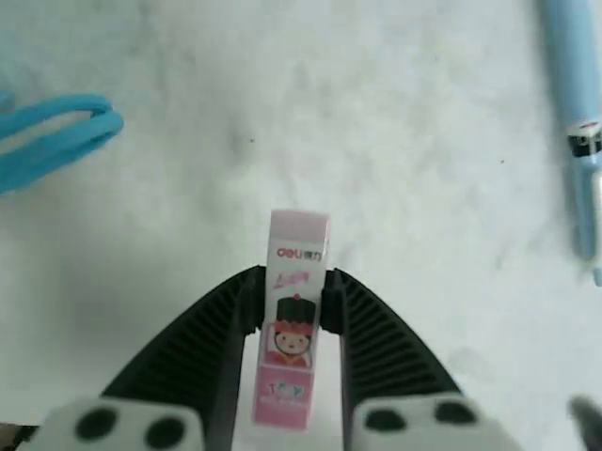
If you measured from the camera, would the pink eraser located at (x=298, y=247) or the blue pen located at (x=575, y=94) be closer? the pink eraser
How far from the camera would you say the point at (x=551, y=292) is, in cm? 19.8cm
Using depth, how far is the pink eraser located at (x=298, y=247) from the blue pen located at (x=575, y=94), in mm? 118mm
